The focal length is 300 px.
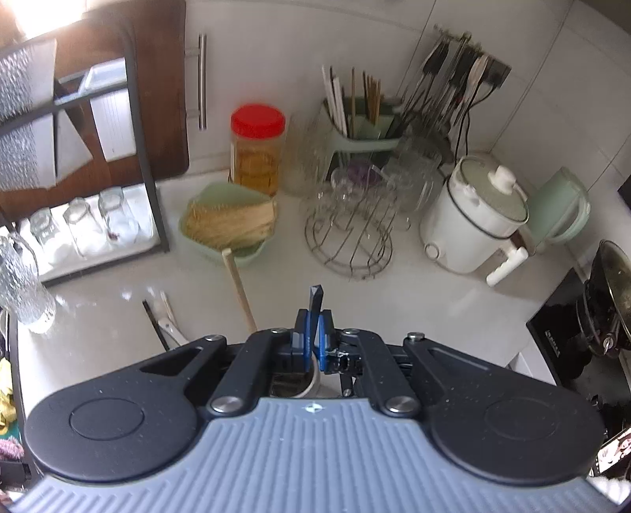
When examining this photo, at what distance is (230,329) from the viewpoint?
0.40m

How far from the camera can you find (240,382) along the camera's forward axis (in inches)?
2.71

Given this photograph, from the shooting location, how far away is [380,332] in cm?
45.6

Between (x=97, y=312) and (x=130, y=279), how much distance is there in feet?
0.26

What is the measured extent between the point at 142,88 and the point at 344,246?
16.96 inches

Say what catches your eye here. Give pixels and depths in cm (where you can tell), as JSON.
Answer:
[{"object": "white cooker", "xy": [473, 221], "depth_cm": 46.3}, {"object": "chopstick holder", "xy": [363, 115], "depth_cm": 54.6}, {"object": "dish rack", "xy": [146, 158], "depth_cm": 30.4}, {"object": "wooden handle", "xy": [239, 288]}]

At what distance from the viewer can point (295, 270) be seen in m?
0.49

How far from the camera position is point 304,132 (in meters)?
0.54

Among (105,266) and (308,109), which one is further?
(308,109)

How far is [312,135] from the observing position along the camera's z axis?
53.1 centimetres

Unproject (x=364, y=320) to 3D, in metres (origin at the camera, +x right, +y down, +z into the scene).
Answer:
(0.079, 0.116, 0.463)

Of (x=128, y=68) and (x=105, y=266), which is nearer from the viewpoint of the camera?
(x=128, y=68)

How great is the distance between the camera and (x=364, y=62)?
0.50m

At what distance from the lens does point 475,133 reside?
2.779 ft

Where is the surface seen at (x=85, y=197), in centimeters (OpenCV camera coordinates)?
(-37.4, -8.3, 37.0)

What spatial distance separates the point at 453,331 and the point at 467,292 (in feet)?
0.35

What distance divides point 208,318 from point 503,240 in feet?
1.74

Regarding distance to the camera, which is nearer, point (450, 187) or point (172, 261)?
point (172, 261)
